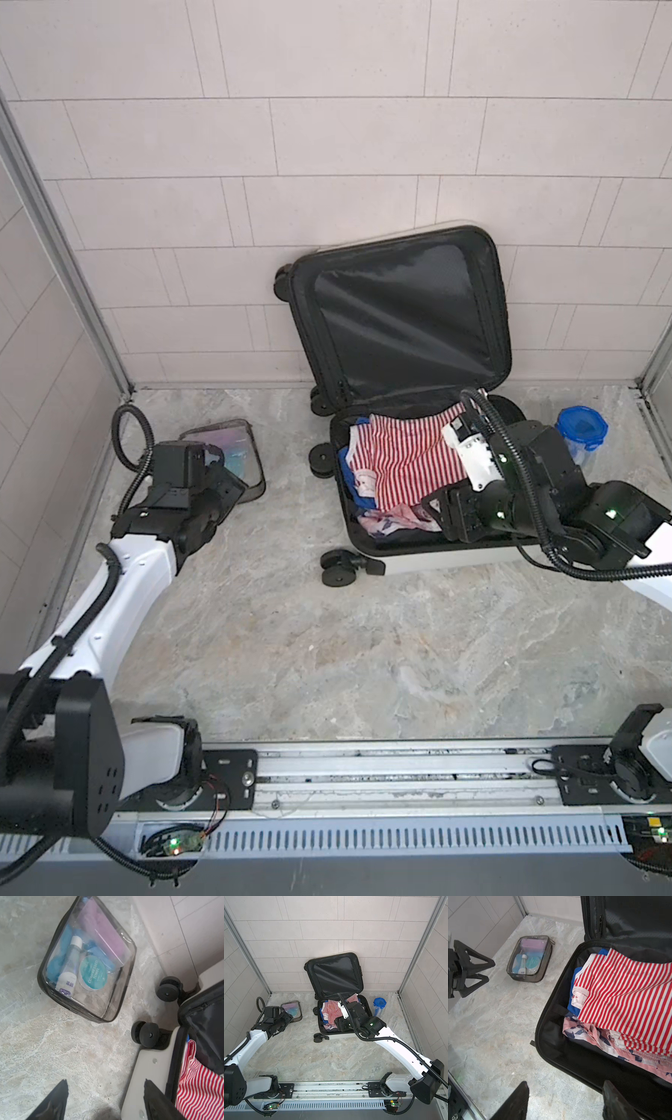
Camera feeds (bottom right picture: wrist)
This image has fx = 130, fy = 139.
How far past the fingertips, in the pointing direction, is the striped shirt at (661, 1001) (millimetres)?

170 mm

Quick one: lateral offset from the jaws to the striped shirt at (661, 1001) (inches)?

right by 7.8 in

